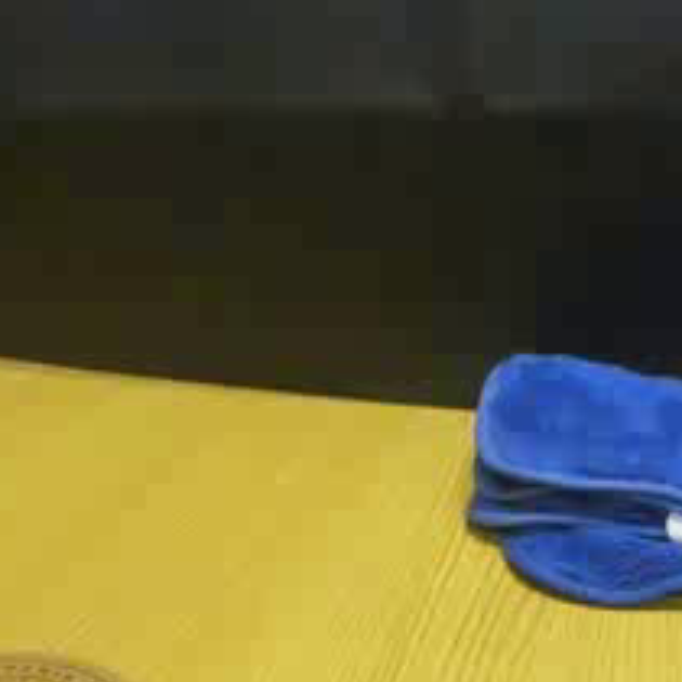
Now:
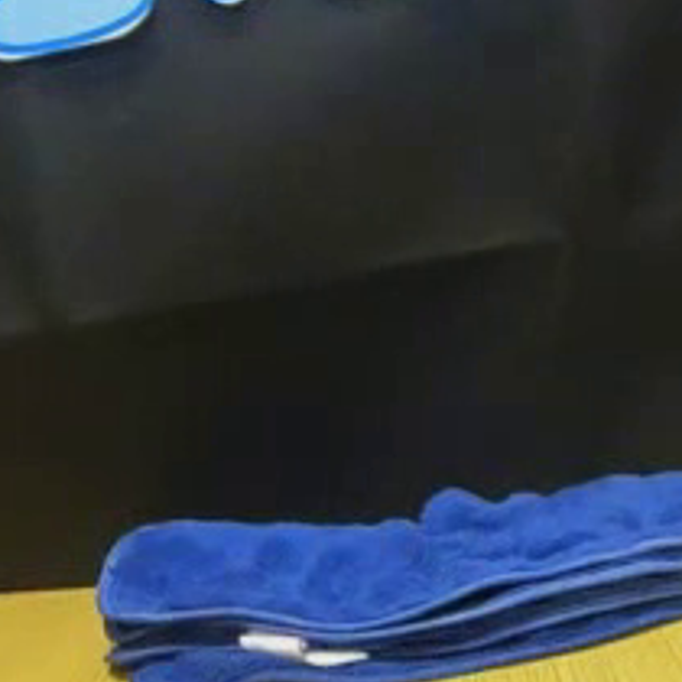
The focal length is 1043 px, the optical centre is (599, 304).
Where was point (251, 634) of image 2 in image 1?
[679, 521]
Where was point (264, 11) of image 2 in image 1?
out of view
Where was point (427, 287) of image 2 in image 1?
out of view
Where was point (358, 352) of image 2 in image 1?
out of view
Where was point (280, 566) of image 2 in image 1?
out of view
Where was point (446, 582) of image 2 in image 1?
out of view
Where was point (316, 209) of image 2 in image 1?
out of view
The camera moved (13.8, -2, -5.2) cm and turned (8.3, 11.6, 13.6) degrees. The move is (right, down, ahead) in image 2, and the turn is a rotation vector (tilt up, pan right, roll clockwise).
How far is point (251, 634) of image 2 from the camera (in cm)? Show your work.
Match in image 1: (679, 521)
Lens distortion: too large to triangulate
Estimated depth ≈ 43.7 cm
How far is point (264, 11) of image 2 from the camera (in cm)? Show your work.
Match in image 1: out of view, so can't triangulate
Estimated depth ≈ 62.0 cm
